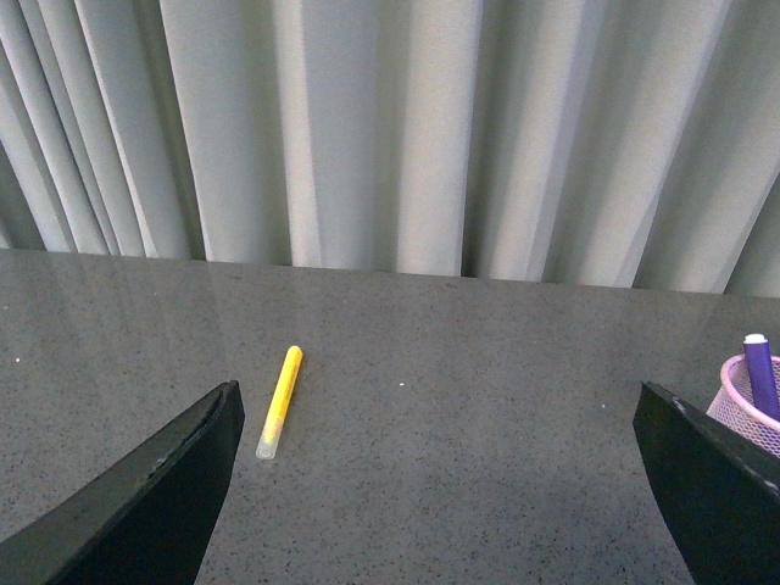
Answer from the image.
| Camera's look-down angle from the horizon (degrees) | 30° |
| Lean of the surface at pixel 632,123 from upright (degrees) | 4° |
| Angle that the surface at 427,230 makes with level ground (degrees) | 85° |
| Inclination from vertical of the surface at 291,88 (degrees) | 5° |
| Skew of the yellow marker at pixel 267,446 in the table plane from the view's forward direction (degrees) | 1° |
